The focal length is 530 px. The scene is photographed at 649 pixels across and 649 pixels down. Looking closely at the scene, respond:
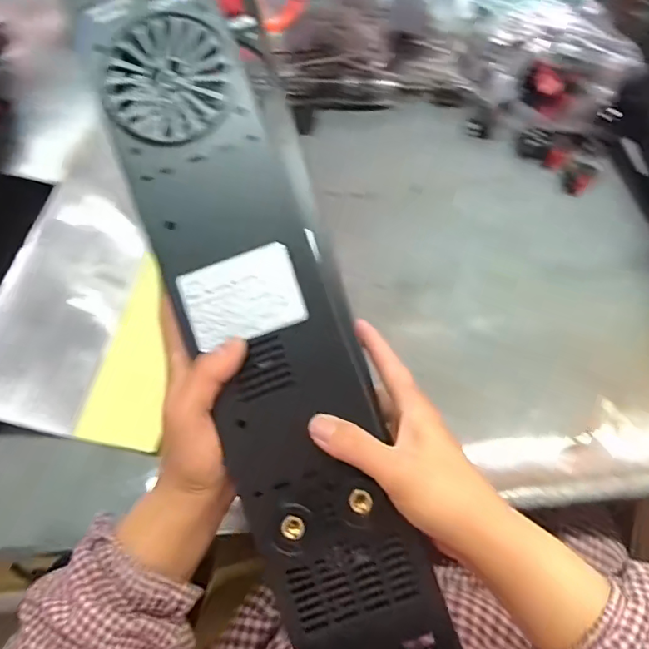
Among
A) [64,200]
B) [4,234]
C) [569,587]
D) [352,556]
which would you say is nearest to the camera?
[569,587]

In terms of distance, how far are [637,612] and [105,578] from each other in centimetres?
30.7

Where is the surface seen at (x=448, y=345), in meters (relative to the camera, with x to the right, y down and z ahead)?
(0.130, 0.022, 0.548)

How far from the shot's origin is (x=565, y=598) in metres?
0.287

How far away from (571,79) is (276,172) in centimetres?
46.5

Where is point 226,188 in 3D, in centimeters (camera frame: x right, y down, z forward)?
(-6.2, -8.7, 33.5)

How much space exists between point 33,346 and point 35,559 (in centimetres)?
19.5

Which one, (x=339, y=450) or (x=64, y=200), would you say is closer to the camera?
(x=339, y=450)

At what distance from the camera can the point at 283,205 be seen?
345mm

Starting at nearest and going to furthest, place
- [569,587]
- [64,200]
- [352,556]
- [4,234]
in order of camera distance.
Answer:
[569,587], [352,556], [64,200], [4,234]

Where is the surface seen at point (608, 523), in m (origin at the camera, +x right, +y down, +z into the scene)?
(0.312, 0.218, 0.577)

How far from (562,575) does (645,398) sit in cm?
28.4

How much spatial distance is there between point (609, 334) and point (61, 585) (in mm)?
507

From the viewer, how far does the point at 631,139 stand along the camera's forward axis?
0.602m

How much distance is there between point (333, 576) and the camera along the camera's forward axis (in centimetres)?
32.5

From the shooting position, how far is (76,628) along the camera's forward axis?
31.8 cm

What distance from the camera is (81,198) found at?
52.4 centimetres

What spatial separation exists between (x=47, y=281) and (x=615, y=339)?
553mm

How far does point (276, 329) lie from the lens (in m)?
0.329

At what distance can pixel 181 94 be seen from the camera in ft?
1.100

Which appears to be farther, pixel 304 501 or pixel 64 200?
pixel 64 200

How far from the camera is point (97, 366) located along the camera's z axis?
1.761 ft

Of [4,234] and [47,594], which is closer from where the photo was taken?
[47,594]
